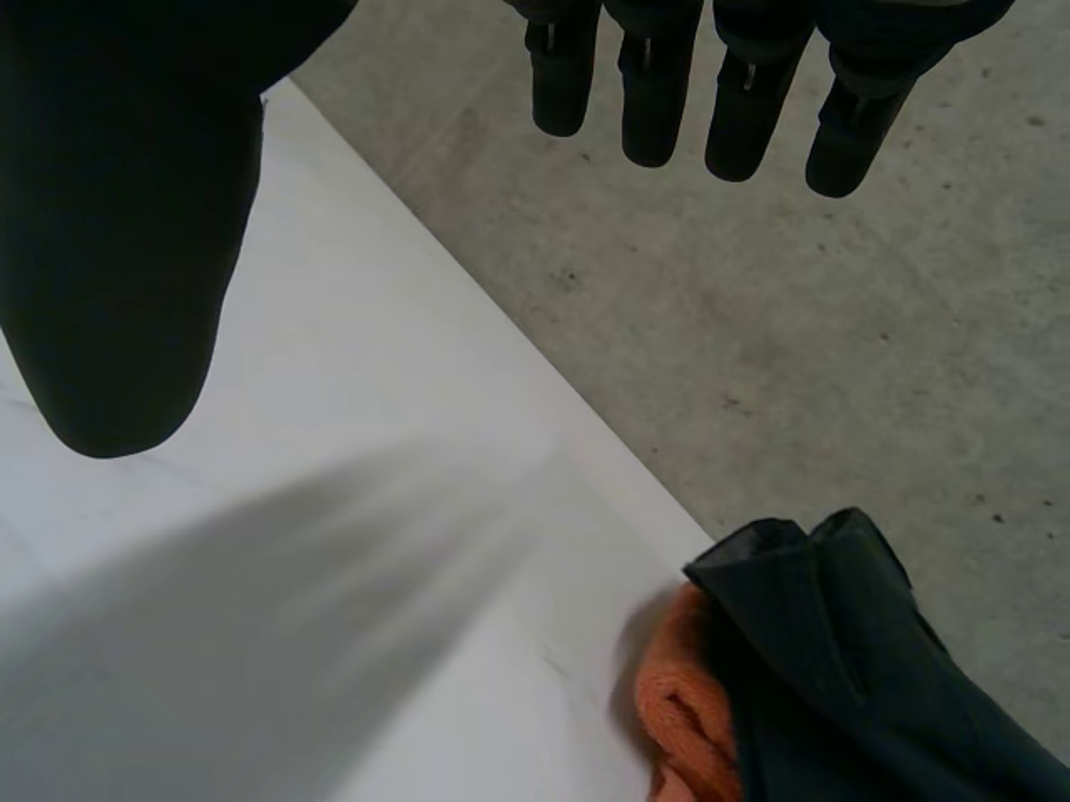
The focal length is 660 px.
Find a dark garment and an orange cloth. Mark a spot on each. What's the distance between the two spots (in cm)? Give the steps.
Dark garment: pixel (853, 670), depth ≈ 23.3 cm
Orange cloth: pixel (686, 710), depth ≈ 28.1 cm
Gap in the image plane ≈ 6.1 cm
Depth gap = 28.1 − 23.3 = 4.8 cm
Straight-line distance = √(gap in the image plane² + depth gap²) = √(6.1² + 4.8²) = 7.8 cm
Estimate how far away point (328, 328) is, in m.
0.372
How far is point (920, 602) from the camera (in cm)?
61.5
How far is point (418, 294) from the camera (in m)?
0.524
